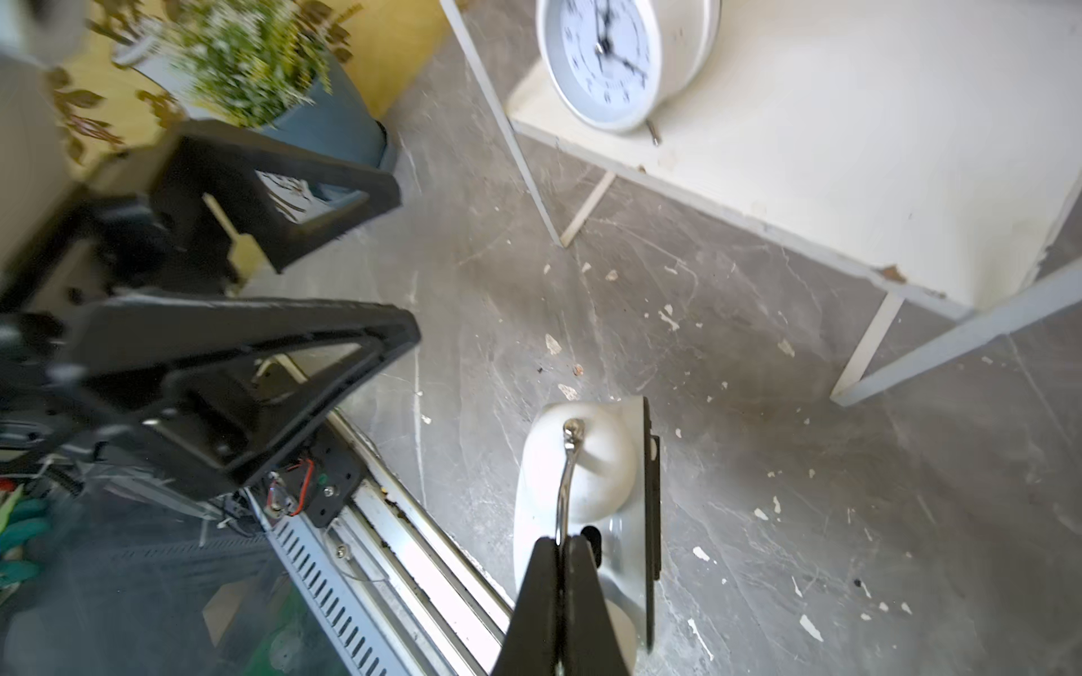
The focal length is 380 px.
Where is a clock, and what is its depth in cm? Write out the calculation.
Position in the image: (625, 52)
Edges: (546, 65), (701, 65)
Size in pixels = 701 − 546 = 155 px
True size ≈ 8.9 cm
Distance from the camera = focal length × true size ÷ size in pixels = 380 × 8.9 ÷ 155 = 21.8 cm
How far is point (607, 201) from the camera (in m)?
0.411
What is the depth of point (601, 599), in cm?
7.3
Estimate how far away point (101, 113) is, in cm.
41.7
